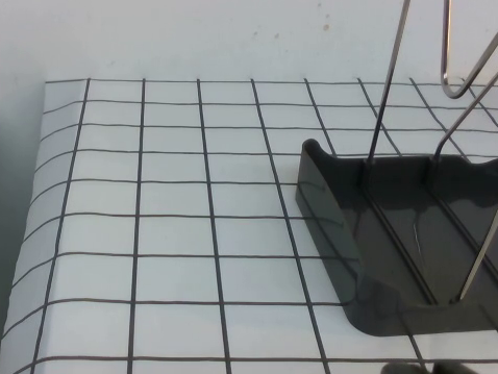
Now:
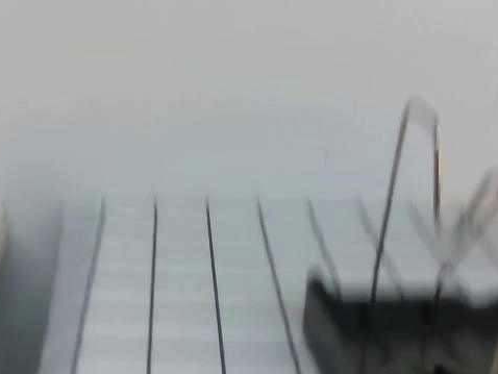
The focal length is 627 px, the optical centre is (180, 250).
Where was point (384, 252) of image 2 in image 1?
[384, 123]
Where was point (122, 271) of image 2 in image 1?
[107, 145]
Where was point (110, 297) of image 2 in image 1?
[96, 170]
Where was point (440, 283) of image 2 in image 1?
[440, 149]
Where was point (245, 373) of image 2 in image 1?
[235, 240]
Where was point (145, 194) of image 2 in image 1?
[130, 66]
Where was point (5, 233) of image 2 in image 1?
out of view
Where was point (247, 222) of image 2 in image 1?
[239, 94]
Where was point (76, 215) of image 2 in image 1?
[58, 90]
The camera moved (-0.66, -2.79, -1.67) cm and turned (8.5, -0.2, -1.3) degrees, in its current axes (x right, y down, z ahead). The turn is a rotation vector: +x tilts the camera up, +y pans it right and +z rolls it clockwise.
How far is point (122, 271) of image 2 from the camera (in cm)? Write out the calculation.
Same point in image 1: (107, 145)
Lens distortion: small
Without the rotation = (107, 145) rotated by (-8.5, 0.2, 1.3) degrees = (112, 237)
Parallax in y = 237 - 271 = -34 px
Pixels from centre = 237 - 250 = -13 px
Depth = (focal length · move down - pixels from centre · move ahead) / parallax = (627 · (-2.79) - (-13) · (-1.67)) / (-34) = (-1749.33 - 21.71) / (-34) = -1771.04 / (-34) = 52.1 cm
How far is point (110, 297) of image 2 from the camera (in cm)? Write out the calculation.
Same point in image 1: (96, 170)
Lens distortion: small
Without the rotation = (96, 170) rotated by (-8.5, 0.2, 1.3) degrees = (100, 262)
Parallax in y = 262 - 297 = -35 px
Pixels from centre = 262 - 250 = 12 px
Depth = (focal length · move down - pixels from centre · move ahead) / parallax = (627 · (-2.79) - 12 · (-1.67)) / (-35) = (-1749.33 - (-20.04)) / (-35) = -1729.29 / (-35) = 49.4 cm
